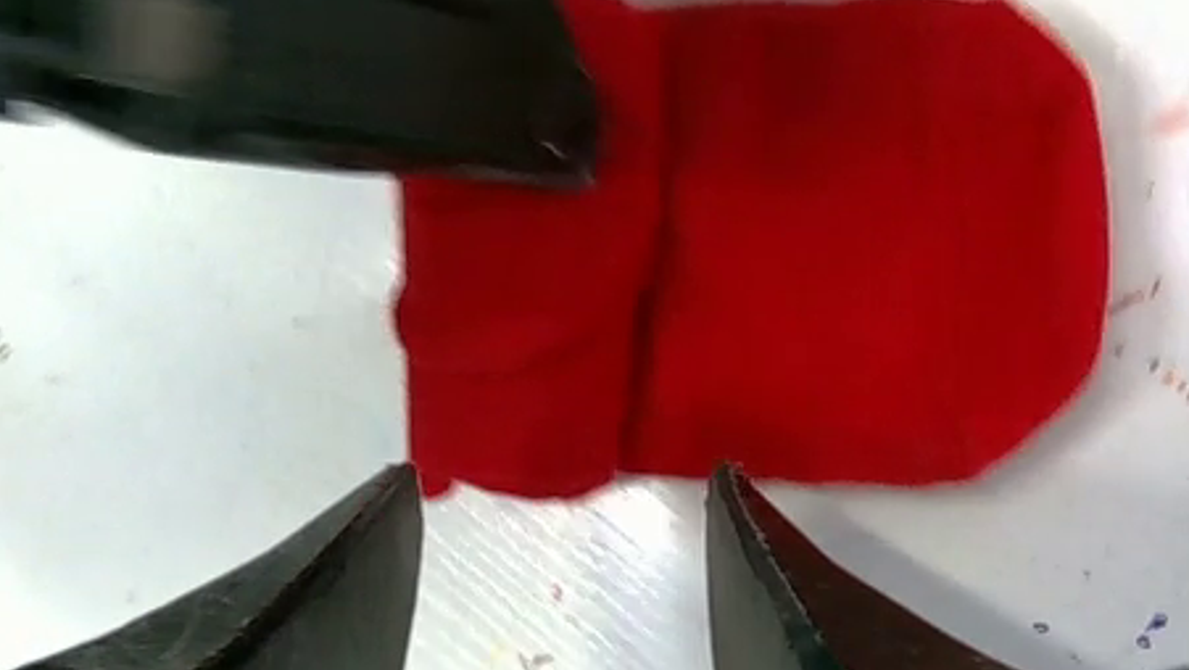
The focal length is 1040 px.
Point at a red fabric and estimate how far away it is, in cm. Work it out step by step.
Location: (829, 267)
Endpoints: (404, 242), (1105, 242)
Apparent size = 1105 - 404 = 701 px
Physical size: about 11.3 cm
Depth = focal length * physical size / apparent size = 1040 * 11.3 / 701 = 16.8 cm
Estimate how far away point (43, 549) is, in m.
0.259
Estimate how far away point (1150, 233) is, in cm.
15.9
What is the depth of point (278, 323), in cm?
22.7
